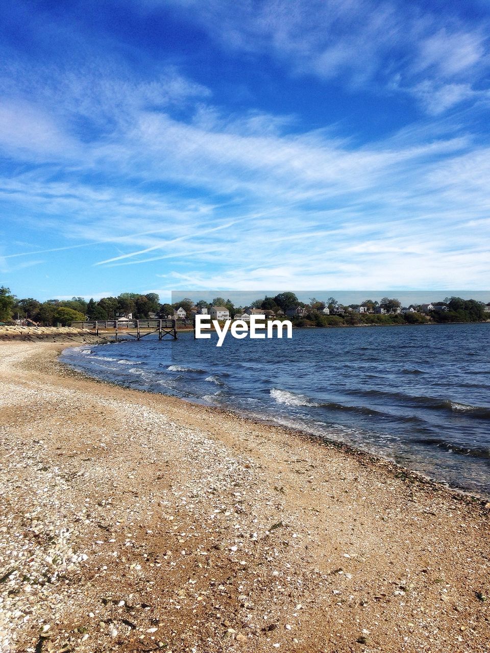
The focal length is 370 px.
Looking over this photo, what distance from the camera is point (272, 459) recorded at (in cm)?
1066

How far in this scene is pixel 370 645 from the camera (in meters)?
4.32

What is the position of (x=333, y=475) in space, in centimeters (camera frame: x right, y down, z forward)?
(233, 391, 980)

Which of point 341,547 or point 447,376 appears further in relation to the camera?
point 447,376

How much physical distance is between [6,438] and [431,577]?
11322 mm

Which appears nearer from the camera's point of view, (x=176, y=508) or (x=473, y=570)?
(x=473, y=570)

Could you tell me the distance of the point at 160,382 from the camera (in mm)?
26594

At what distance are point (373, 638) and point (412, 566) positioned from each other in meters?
1.84

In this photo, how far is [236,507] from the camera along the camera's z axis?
737 cm

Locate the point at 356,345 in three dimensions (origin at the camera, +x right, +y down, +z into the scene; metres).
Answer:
(19.66, 3.37, 65.69)

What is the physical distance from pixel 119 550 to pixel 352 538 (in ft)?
13.0

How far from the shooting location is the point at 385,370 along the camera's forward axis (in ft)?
108

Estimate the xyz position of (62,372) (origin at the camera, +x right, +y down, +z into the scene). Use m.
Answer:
(-14.02, 3.54, 28.56)

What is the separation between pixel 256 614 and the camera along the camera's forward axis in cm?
464

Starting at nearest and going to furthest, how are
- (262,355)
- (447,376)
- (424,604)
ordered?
(424,604)
(447,376)
(262,355)

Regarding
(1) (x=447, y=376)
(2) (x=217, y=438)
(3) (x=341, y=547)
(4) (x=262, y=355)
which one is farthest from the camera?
(4) (x=262, y=355)

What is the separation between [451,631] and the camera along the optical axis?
15.0 feet

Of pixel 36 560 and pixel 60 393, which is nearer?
pixel 36 560

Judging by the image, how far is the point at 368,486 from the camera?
9.15m

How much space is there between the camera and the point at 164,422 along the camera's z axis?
14266mm

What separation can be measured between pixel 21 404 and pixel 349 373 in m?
23.2

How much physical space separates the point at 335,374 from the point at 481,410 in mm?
13844

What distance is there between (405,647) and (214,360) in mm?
39524
